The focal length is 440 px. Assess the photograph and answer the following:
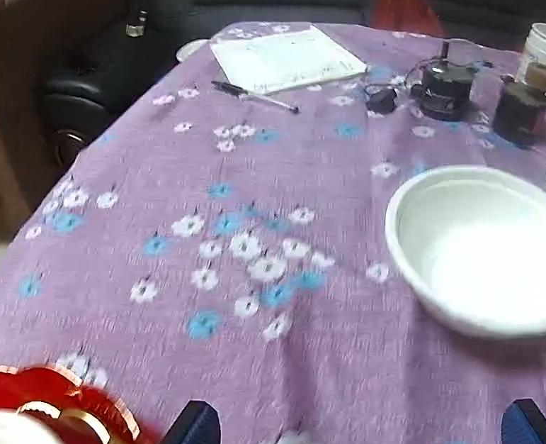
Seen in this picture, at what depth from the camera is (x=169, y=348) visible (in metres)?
0.280

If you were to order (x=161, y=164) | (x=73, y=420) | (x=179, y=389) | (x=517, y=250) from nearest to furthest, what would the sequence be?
(x=73, y=420) < (x=179, y=389) < (x=517, y=250) < (x=161, y=164)

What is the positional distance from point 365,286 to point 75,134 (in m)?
1.277

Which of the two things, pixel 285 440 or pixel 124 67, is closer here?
pixel 285 440

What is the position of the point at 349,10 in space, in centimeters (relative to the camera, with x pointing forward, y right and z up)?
(134.6, 22.3, 72.3)

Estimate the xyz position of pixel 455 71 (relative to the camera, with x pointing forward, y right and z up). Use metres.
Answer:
(0.449, 0.199, 0.179)

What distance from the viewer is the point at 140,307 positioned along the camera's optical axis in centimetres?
30.7

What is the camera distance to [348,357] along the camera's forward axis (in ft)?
0.865

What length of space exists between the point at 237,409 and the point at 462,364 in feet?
0.480

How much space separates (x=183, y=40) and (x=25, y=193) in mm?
760

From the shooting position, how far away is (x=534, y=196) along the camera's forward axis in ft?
0.965

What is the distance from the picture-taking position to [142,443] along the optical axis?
19.9 cm

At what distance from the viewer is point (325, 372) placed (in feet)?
0.843

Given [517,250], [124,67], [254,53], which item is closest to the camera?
[517,250]

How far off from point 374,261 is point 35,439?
25.9cm

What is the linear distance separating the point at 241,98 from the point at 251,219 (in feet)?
0.710

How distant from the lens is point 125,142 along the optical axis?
1.515 feet

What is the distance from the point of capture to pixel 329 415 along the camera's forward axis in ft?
0.775

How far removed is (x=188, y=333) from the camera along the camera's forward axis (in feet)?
0.948

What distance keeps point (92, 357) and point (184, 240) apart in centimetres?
12.1

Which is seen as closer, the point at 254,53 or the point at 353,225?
the point at 353,225

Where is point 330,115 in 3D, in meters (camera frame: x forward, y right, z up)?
(0.480, 0.061, 0.120)
